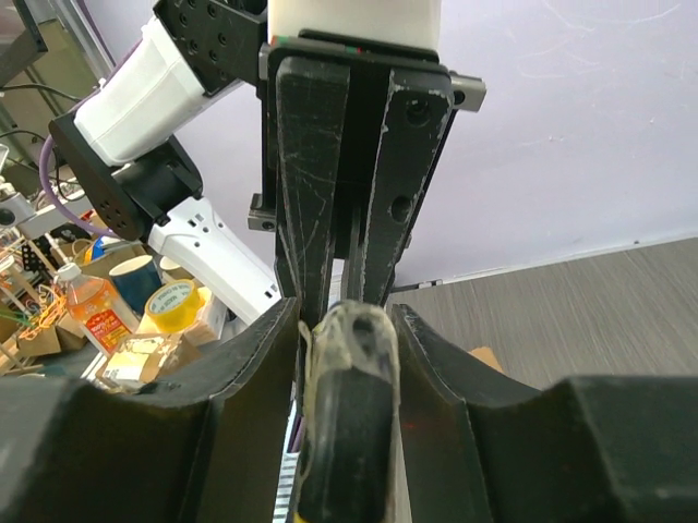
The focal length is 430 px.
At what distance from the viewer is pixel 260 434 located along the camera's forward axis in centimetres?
8.7

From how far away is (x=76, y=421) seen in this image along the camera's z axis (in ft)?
0.11

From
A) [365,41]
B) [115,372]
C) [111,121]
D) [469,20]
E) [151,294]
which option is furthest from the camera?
[151,294]

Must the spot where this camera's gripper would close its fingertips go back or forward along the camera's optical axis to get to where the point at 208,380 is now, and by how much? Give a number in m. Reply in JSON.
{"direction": "back", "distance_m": 0.072}

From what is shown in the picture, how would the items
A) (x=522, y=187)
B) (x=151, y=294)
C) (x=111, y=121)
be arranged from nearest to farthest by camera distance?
(x=111, y=121) < (x=522, y=187) < (x=151, y=294)

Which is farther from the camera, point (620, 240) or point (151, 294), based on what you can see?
point (151, 294)

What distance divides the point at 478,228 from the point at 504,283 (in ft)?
0.37

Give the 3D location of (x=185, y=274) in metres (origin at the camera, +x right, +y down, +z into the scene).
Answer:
(-0.315, 0.025, 0.814)

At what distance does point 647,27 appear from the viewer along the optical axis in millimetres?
529

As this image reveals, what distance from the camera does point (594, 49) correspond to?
54.8 cm

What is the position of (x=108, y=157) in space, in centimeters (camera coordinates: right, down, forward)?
(-21.4, -9.2, 37.4)

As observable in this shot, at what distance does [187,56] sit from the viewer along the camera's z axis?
261 millimetres

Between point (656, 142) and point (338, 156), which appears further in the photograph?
point (656, 142)

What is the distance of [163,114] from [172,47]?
63mm

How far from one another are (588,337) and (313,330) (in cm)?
49.6

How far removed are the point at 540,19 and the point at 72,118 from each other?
0.54 metres

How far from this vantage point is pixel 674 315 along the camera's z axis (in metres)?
0.51

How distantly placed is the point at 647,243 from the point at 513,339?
279 millimetres

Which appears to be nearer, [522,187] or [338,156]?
[338,156]

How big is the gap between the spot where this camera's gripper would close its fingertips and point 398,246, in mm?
31

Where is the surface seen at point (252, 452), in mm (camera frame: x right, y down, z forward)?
(-19, 37, 81)

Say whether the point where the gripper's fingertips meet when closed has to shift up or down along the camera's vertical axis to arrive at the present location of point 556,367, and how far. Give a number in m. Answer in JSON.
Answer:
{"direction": "down", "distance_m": 0.109}

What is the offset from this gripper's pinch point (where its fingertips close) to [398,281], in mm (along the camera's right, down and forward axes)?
(91, 20, 644)

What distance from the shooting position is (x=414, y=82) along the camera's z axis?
0.431 ft

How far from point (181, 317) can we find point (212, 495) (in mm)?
700

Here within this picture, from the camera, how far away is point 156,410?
0.04 metres

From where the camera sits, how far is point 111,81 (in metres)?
0.33
